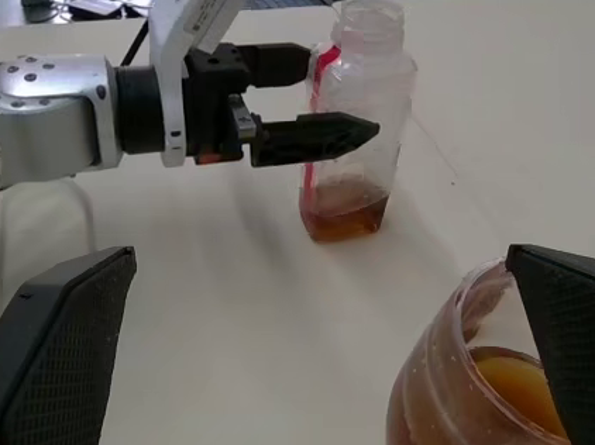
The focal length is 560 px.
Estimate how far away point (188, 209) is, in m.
0.395
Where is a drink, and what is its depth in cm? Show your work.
Position in the image: (344, 210)
Opposite edges: (302, 218), (387, 200)
Span in the image = sqrt((387 - 302)^2 + (218 - 200)^2) = 87 px
Physical span ≈ 5.8 cm
Distance = focal length * physical span / span in the image = 560 * 5.8 / 87 = 37.3 cm
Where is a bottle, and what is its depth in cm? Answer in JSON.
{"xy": [363, 78], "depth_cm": 29.9}
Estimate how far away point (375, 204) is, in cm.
36.8
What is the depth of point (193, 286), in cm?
34.9
